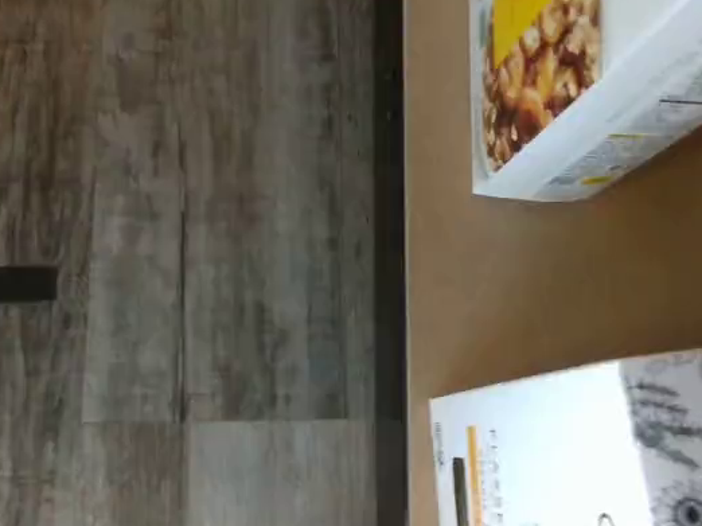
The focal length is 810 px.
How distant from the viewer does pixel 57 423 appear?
0.40 metres

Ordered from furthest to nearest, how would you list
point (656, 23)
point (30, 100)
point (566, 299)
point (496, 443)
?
point (30, 100), point (566, 299), point (496, 443), point (656, 23)

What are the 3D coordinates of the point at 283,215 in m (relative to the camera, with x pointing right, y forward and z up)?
(-0.038, 0.448, 0.026)

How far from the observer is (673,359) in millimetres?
187

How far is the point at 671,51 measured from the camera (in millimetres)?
240

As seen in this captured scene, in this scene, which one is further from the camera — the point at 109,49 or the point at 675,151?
the point at 109,49

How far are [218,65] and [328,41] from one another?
66 mm

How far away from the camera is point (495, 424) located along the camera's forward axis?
27.2 cm

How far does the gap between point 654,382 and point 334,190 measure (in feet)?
0.95

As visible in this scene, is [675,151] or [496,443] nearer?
[496,443]

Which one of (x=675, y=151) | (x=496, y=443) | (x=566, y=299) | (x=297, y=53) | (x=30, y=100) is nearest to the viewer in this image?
(x=496, y=443)

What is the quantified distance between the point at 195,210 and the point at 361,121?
10.8cm

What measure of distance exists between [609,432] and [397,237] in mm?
267

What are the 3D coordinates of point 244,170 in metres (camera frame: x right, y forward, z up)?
(-0.060, 0.450, 0.052)

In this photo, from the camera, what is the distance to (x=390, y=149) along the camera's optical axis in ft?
1.50

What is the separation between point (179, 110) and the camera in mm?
451

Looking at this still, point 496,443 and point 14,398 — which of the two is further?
point 14,398

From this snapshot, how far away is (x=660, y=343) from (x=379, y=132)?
0.624 ft

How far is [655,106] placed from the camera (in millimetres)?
277

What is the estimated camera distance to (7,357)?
0.41 m

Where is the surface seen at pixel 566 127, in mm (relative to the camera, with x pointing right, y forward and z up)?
(79, 299, 50)

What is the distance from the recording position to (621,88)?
0.867 feet

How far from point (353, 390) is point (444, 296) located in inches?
3.52
